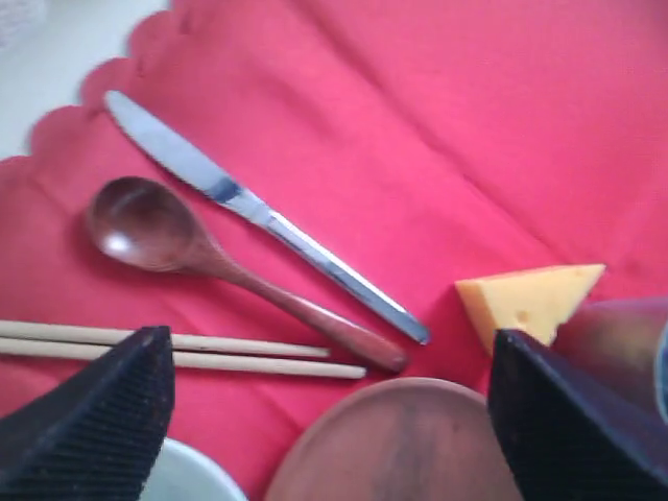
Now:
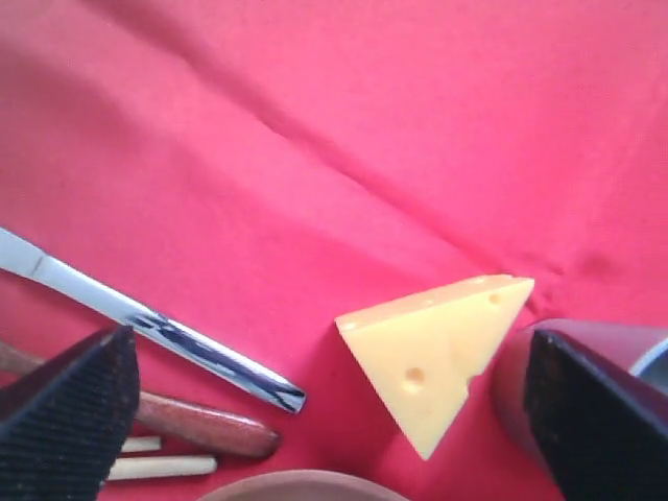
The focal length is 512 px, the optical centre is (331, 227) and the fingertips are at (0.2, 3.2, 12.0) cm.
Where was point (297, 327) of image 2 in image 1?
[427, 284]
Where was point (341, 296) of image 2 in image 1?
[460, 267]
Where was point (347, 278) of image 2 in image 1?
[464, 255]
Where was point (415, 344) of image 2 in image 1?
[524, 296]
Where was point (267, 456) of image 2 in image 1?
[400, 372]
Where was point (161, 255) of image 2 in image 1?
[341, 218]
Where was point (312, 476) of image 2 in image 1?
[436, 383]
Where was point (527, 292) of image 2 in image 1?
[598, 272]
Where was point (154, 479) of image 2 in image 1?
[321, 377]
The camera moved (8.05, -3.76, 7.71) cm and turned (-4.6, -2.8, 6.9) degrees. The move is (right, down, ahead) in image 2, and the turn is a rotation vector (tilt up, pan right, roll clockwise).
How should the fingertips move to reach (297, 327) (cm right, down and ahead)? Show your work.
Match in image 1: (427, 284)
Lens distortion: small
Corrected for the turn = (427, 284) rotated by (4.6, 2.8, -6.9) degrees = (456, 230)
Parallax in x = 456 - 297 = 159 px
Pixels from centre = 456 - 331 = 125 px
Depth = (focal length · move right - pixels from centre · move ahead) / parallax = (512 · 8.05 - 125 · 7.71) / 159 = (4121.6 - 963.75) / 159 = 3157.85 / 159 = 19.9 cm
Right of the camera = (x - centre x) · depth / focal length = (297 - 331) · 19.9 / 512 = -1.3 cm
Down from the camera = (y - centre y) · depth / focal length = (327 - 227) · 19.9 / 512 = 3.9 cm
From the fingertips = (right, down, depth) - fingertips = (-1.3, 3.9, 19.9) - (0.2, 3.2, 12.0) = (-1.5, 0.7, 7.9) cm
Between the fingers? no
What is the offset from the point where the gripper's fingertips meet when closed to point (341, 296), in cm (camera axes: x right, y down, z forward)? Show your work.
Match in image 1: (460, 267)
Lens distortion: small
Corrected for the turn = (460, 267) rotated by (4.6, 2.8, -6.9) degrees = (488, 209)
Parallax in x = 488 - 341 = 147 px
Pixels from centre = 488 - 331 = 157 px
Depth = (focal length · move right - pixels from centre · move ahead) / parallax = (512 · 8.05 - 157 · 7.71) / 147 = (4121.6 - 1210.47) / 147 = 2911.13 / 147 = 19.8 cm
Right of the camera = (x - centre x) · depth / focal length = (341 - 331) · 19.8 / 512 = 0.4 cm
Down from the camera = (y - centre y) · depth / focal length = (296 - 227) · 19.8 / 512 = 2.7 cm
From the fingertips = (right, down, depth) - fingertips = (0.4, 2.7, 19.8) - (0.2, 3.2, 12.0) = (0.2, -0.5, 7.8) cm
Between the fingers? no
